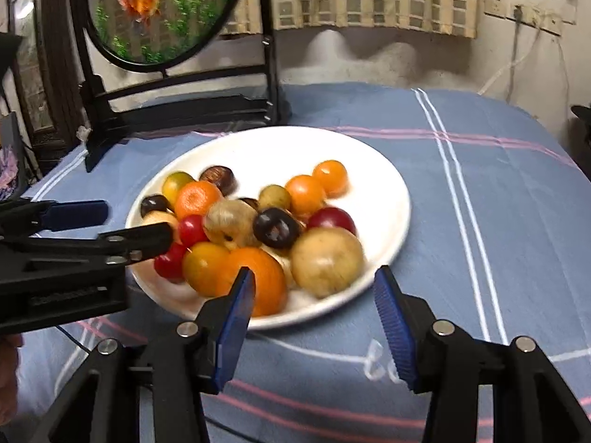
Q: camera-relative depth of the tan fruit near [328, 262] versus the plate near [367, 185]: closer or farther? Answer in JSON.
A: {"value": "closer"}
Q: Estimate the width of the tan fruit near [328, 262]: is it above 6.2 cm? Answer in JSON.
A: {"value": false}
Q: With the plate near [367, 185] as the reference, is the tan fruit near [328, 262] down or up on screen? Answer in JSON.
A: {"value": "down"}
